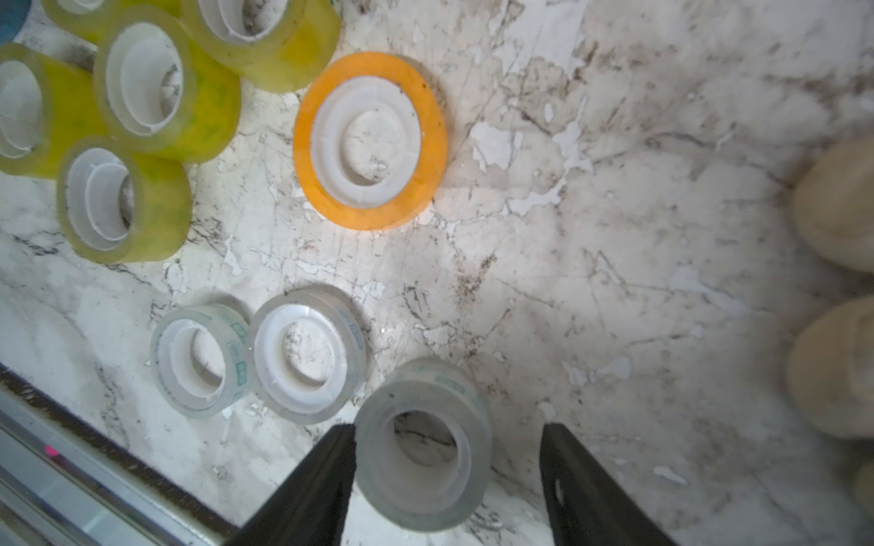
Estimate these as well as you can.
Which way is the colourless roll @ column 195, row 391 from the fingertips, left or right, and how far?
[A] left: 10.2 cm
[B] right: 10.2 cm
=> A
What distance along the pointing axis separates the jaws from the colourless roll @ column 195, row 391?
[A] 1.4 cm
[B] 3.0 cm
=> B
